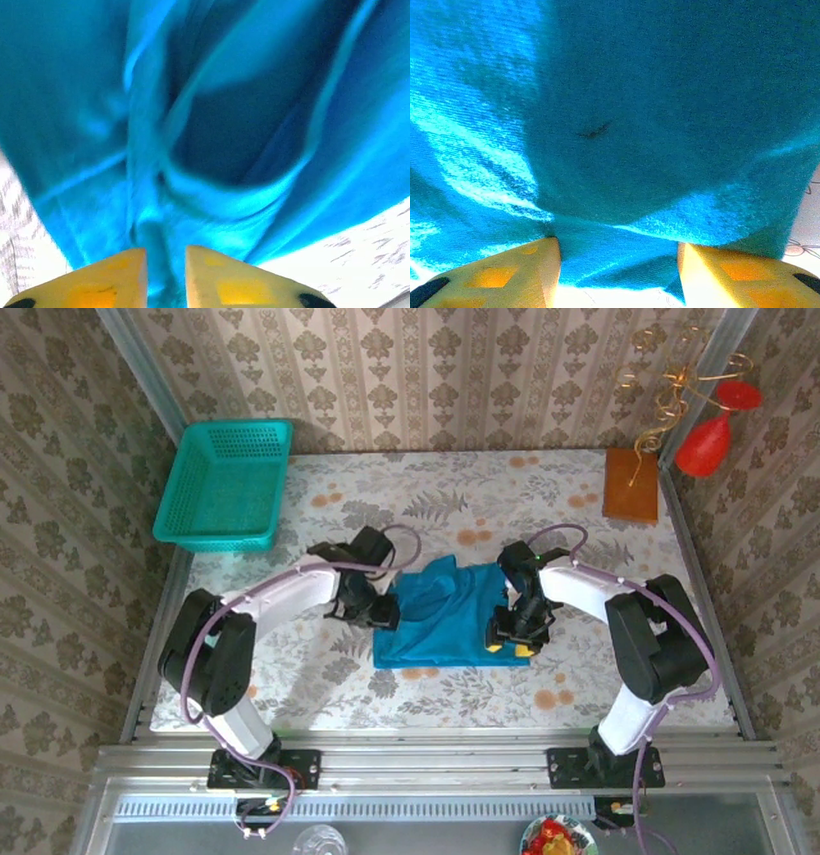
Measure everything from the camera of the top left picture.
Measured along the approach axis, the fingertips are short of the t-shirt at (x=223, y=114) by 50 millimetres.
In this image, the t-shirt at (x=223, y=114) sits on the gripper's right.
